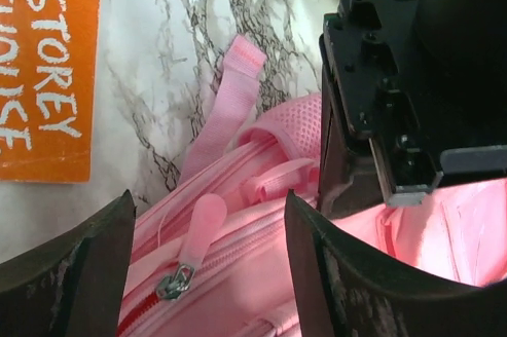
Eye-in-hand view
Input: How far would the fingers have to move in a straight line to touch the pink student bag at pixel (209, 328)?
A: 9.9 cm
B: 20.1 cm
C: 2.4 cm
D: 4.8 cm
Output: D
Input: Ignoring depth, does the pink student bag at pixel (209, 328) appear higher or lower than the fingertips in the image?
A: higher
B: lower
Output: B
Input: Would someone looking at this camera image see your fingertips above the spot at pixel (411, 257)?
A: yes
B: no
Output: A
